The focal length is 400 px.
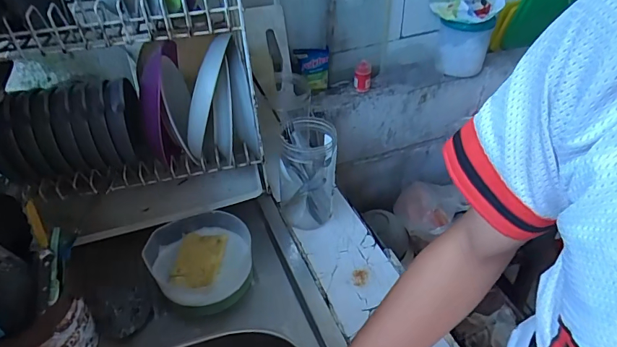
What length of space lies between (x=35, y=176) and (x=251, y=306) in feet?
1.356

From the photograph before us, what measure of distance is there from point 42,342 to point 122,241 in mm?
216

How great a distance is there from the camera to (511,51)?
4.120ft

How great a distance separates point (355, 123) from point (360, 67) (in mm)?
150

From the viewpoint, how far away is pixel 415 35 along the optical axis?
1142 millimetres

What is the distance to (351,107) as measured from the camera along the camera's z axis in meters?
1.054

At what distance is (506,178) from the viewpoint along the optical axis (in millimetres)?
306

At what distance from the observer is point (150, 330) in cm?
55.4

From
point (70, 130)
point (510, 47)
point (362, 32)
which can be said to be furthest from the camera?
point (510, 47)

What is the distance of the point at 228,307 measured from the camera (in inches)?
22.90

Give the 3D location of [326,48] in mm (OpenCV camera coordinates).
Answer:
(45, -314, 1018)

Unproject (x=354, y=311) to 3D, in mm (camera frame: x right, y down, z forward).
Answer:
(64, 194, 569)

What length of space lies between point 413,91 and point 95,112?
798mm

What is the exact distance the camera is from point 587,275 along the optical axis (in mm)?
230

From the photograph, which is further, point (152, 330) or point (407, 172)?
point (407, 172)

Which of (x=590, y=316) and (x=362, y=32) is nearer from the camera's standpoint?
(x=590, y=316)

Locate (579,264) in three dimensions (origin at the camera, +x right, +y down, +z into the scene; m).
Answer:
(0.157, 0.053, 0.235)

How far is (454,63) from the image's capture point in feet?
3.645

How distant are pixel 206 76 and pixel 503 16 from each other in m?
0.924

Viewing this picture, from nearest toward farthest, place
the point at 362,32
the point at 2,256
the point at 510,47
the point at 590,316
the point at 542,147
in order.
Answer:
the point at 590,316 < the point at 542,147 < the point at 2,256 < the point at 362,32 < the point at 510,47

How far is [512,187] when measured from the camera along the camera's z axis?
0.305 m

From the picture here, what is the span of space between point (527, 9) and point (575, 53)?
3.772ft

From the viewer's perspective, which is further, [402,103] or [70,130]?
[402,103]
